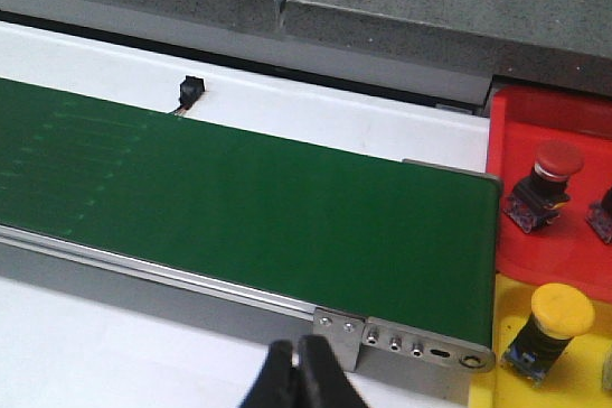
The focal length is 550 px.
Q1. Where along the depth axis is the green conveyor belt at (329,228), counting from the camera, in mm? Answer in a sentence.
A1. The depth of the green conveyor belt at (329,228) is 391 millimetres.

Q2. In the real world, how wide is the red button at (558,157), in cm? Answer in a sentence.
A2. Edge to edge, the red button at (558,157) spans 3.5 centimetres.

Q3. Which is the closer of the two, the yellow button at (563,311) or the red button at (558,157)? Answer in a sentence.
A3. When the yellow button at (563,311) and the red button at (558,157) are compared by distance to the camera, the closer is the yellow button.

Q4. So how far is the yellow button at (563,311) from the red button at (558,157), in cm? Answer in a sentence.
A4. The Euclidean distance from the yellow button at (563,311) to the red button at (558,157) measures 14.4 centimetres.

